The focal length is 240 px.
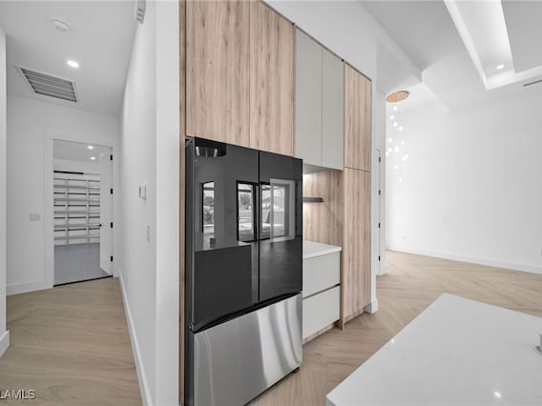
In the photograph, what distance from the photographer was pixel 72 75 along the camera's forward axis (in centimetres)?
310

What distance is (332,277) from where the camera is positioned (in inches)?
93.4

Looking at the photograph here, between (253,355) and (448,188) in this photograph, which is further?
(448,188)

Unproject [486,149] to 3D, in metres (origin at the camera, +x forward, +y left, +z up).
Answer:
(4.93, -4.48, 1.12)

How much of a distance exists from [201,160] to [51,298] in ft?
12.2

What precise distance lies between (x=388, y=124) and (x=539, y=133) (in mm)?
3005

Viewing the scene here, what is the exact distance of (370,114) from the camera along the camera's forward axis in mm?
2908

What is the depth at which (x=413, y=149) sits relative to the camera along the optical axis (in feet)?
20.0

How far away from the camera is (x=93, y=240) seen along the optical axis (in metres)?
8.37

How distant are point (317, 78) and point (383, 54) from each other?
1754 mm

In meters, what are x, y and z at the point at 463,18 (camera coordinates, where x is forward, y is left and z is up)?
(3.08, -2.50, 2.39)

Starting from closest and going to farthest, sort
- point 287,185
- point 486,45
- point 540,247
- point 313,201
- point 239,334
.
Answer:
point 239,334
point 287,185
point 313,201
point 486,45
point 540,247

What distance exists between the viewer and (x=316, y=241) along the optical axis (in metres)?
2.71

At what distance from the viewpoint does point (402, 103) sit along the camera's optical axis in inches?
226

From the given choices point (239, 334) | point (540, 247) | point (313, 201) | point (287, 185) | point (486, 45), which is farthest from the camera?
point (540, 247)

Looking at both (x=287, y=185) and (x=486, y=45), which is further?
(x=486, y=45)

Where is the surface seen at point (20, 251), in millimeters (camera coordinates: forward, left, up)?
(3586, 3667, -708)

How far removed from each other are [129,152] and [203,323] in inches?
91.8

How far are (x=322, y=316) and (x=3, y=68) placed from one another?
377cm

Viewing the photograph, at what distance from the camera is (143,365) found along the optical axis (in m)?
1.70

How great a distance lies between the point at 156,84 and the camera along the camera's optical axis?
1316 millimetres

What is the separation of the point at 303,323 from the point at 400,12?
11.7 feet

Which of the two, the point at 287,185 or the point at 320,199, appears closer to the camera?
the point at 287,185
